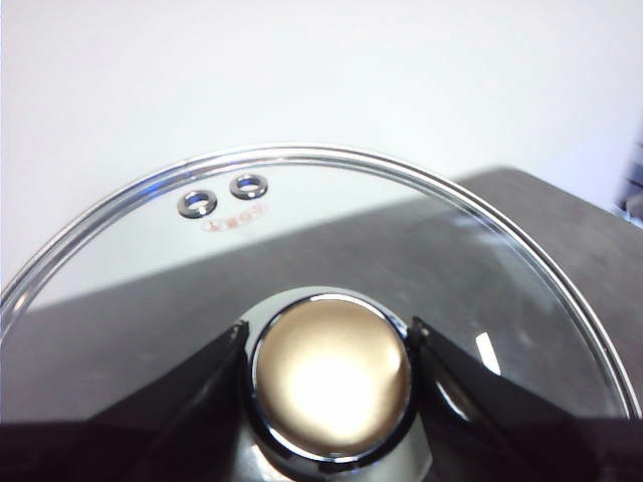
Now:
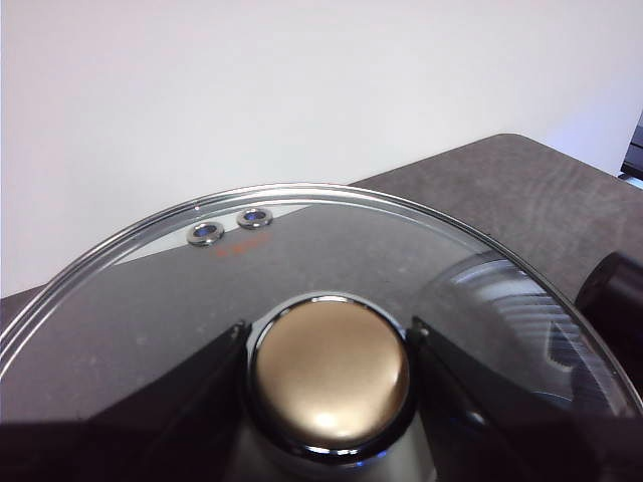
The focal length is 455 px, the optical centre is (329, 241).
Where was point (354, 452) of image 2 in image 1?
moved
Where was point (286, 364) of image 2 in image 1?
moved
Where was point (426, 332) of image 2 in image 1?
on the gripper
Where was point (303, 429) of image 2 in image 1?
moved
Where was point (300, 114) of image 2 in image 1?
[305, 144]
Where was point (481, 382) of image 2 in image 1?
on the gripper
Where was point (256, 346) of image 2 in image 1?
moved
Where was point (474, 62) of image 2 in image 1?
[473, 99]
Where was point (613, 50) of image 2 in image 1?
[608, 91]
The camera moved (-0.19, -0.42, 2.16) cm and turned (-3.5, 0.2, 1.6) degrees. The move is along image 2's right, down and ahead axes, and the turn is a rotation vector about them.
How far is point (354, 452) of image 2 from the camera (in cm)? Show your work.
In image 1: it moved, so can't triangulate
Estimated depth ≈ 9.4 cm
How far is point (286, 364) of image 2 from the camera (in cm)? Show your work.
In image 1: it moved, so can't triangulate
Estimated depth ≈ 10.7 cm
